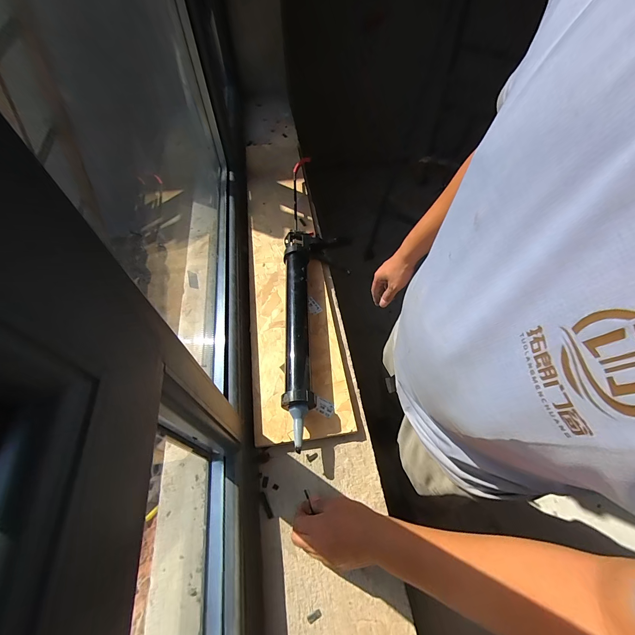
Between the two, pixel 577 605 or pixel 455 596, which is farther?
pixel 455 596

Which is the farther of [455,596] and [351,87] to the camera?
[351,87]

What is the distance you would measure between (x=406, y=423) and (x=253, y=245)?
58.3 cm

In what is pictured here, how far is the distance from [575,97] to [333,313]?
0.56 m

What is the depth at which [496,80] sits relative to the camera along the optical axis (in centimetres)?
152.0

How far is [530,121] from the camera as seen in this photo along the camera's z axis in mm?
196

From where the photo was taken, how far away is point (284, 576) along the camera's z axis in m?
0.46

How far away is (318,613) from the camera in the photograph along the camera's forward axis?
432 millimetres

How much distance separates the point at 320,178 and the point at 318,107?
1.140 ft

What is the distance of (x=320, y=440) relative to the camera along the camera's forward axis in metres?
0.56

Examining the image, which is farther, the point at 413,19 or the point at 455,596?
the point at 413,19

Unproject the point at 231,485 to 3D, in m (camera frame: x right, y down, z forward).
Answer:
(-0.133, 0.259, 0.464)

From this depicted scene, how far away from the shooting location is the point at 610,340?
0.497 ft

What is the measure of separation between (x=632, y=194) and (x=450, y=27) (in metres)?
1.66

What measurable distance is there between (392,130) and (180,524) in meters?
1.81

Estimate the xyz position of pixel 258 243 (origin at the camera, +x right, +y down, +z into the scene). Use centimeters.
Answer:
(-16.3, -20.4, 82.3)

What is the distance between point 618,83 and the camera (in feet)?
0.49

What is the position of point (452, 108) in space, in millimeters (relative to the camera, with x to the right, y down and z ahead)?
(714, -1103, 1584)

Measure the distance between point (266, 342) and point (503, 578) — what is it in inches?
19.91

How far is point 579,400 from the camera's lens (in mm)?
169

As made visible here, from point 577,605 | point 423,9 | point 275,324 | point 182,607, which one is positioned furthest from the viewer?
point 423,9

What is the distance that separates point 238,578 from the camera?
410 millimetres

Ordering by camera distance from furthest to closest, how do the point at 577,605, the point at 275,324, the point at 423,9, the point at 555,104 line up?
the point at 423,9, the point at 275,324, the point at 577,605, the point at 555,104
